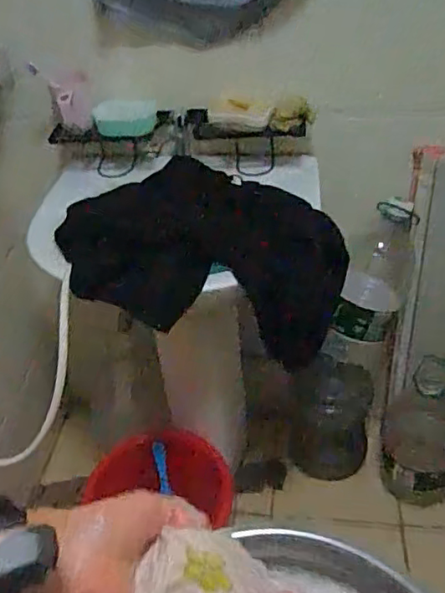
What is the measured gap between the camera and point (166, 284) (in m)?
1.082

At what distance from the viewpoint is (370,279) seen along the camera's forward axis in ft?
4.094

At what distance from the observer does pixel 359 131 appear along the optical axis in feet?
3.739

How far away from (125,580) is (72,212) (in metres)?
0.709

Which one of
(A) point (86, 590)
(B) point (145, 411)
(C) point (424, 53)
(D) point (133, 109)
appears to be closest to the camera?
(A) point (86, 590)

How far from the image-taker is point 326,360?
1.350 m

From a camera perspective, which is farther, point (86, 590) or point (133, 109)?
point (133, 109)

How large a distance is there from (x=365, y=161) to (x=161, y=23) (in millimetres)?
492

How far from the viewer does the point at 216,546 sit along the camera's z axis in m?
0.448

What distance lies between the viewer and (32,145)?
44.45 inches

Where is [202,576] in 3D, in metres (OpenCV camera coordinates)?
(-0.016, 0.200, 0.431)

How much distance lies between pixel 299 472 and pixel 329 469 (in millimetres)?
78

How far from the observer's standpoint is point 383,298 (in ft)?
3.975

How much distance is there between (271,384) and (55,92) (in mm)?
824

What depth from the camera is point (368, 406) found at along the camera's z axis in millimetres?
1412

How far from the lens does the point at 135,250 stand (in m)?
1.042

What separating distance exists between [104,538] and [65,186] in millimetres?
864

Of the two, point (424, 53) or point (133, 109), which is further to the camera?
point (133, 109)

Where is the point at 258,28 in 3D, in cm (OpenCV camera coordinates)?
(6.1, -47.3, 98.4)

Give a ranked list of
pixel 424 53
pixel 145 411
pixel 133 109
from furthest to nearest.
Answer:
pixel 145 411 > pixel 133 109 > pixel 424 53

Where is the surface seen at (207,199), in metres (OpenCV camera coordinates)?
(-0.028, -0.177, 1.026)

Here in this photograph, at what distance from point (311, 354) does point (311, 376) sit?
0.243ft
